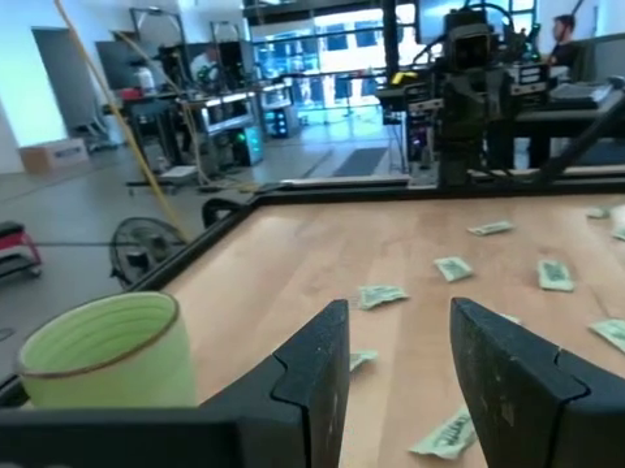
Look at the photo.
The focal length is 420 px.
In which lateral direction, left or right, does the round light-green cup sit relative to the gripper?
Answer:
left
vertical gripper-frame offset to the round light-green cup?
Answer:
down 3.3 in
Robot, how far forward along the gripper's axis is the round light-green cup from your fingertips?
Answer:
about 3.3 in
